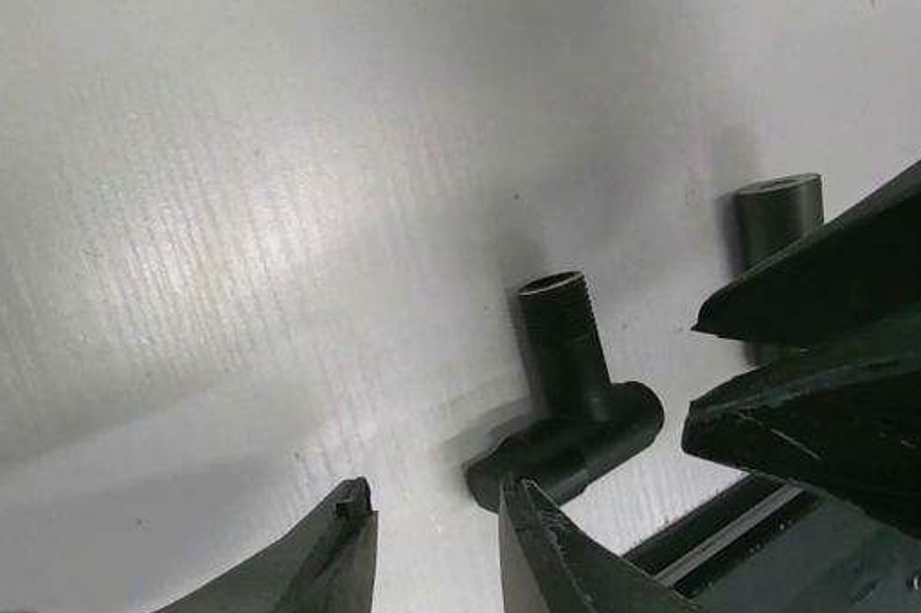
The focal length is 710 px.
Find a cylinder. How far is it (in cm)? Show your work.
Position in the image: (574, 380)
Opposite edges: (535, 359), (599, 342)
Apparent size = √((599 − 535)² + (359 − 342)²) = 66 px
Real size ≈ 1.9 cm
Depth = focal length × real size ÷ apparent size = 710 × 1.9 ÷ 66 = 20.4 cm
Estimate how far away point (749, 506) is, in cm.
29.0
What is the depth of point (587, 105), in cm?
21.6
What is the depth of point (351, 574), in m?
0.124
